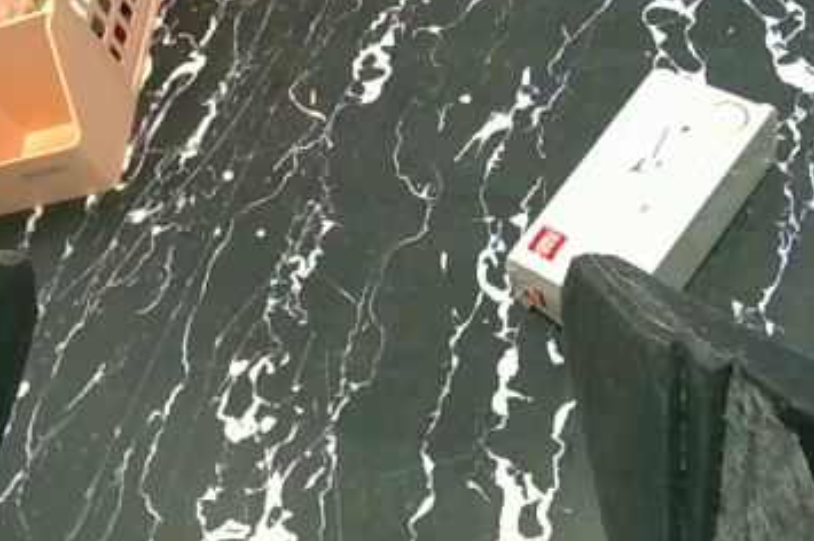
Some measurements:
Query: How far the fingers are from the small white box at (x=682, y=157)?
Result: 10.0 in
